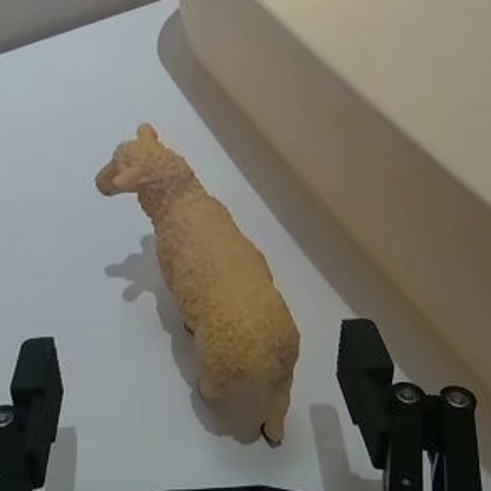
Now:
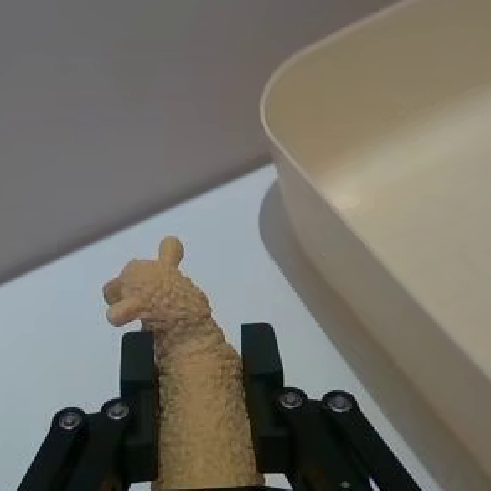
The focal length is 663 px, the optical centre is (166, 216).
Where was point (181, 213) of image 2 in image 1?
[82, 36]
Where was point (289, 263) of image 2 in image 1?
[184, 79]
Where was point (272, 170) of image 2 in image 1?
[178, 2]
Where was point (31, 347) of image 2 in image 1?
out of view
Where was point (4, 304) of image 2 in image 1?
out of view
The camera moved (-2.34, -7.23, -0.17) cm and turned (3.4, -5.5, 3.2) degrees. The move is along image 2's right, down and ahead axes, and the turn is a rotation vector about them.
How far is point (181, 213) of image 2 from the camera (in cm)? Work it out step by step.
Same point in image 1: (82, 36)
Lens distortion: small
Without the rotation = (82, 36) rotated by (-3.4, 5.5, -3.2) degrees = (138, 82)
Parallax in y = 82 - 213 = -131 px
Pixels from centre = 82 - 216 = -134 px
Depth = (focal length * move down - pixels from centre * move ahead) / parallax = (663 * (-7.23) - (-134) * (-0.17)) / (-131) = (-4793.49 - 22.78) / (-131) = -4816.27 / (-131) = 36.8 cm
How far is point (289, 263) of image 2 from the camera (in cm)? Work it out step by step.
Same point in image 1: (184, 79)
Lens distortion: small
Without the rotation = (184, 79) rotated by (-3.4, 5.5, -3.2) degrees = (241, 116)
Parallax in y = 116 - 263 = -147 px
Pixels from centre = 116 - 216 = -100 px
Depth = (focal length * move down - pixels from centre * move ahead) / parallax = (663 * (-7.23) - (-100) * (-0.17)) / (-147) = (-4793.49 - 17) / (-147) = -4810.49 / (-147) = 32.7 cm
